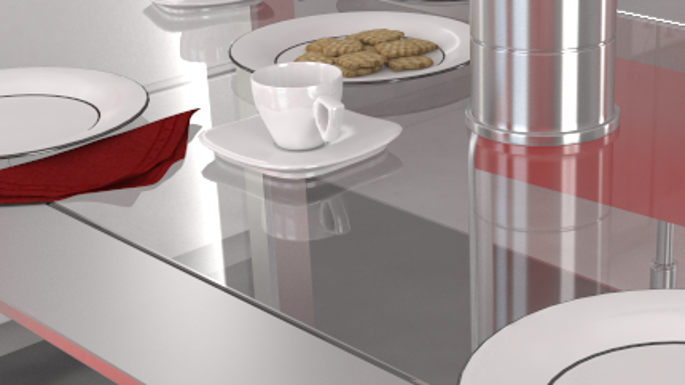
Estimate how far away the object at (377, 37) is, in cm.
120.7
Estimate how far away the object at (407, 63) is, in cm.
115.8
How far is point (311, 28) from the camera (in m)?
1.171
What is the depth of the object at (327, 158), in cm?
97.9
